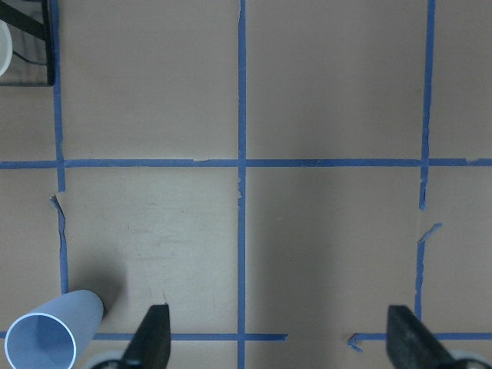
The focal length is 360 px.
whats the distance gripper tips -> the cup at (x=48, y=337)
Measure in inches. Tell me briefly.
16 inches in a straight line.
